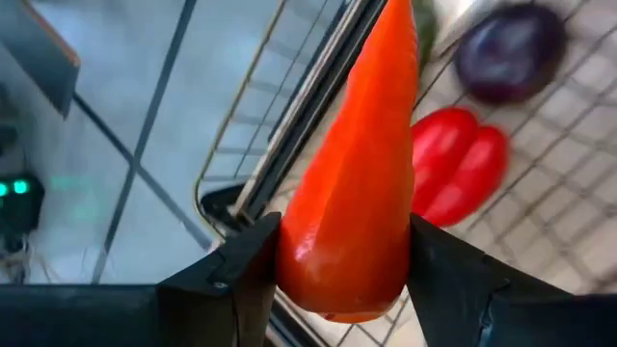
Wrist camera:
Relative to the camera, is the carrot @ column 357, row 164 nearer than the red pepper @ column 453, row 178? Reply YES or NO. YES
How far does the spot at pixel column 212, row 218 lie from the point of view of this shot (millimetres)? 364 mm
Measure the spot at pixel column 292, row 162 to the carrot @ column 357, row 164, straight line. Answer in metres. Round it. 0.26 m
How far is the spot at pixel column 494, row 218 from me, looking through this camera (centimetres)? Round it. 26 cm
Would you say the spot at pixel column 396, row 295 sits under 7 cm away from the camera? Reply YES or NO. NO
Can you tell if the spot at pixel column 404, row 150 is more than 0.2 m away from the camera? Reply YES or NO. NO
